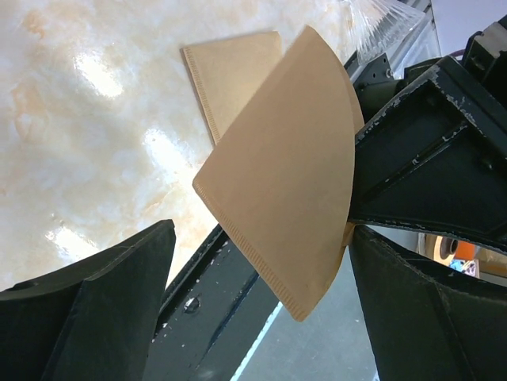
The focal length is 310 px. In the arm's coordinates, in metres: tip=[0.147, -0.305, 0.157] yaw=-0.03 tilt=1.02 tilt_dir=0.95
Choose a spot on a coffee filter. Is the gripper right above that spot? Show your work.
Coffee filter: pixel (285, 198)
Where the gripper would land: (253, 229)
Error right in the picture ≈ 0.009 m
Error up in the picture ≈ 0.015 m
Picture right, in the arm's axes = (cos(yaw), sin(yaw)) = (cos(-0.03), sin(-0.03)) = (1.000, -0.030)
Picture up, in the arm's axes = (-sin(yaw), cos(yaw)) = (0.030, 1.000)
Move = error right · picture right + error up · picture up = 0.009 · (1.000, -0.030) + 0.015 · (0.030, 1.000) = (0.009, 0.015) m
Target = tip + move = (0.147, -0.305) + (0.009, 0.015) = (0.156, -0.290) m
Distance to move = √(0.009² + 0.015²) = 0.017 m
Lined up (within 0.02 m)? 0.017 < 0.02, so yes
